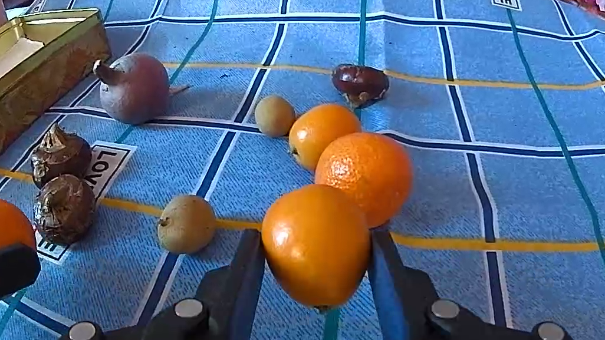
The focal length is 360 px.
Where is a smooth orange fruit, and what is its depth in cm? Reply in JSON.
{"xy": [316, 241], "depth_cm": 10.1}
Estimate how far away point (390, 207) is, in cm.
15.7
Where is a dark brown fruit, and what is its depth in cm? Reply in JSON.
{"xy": [65, 207], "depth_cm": 15.0}
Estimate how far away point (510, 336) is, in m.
0.067
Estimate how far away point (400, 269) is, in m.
0.093
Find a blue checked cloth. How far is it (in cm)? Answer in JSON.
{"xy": [579, 194], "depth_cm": 18.1}
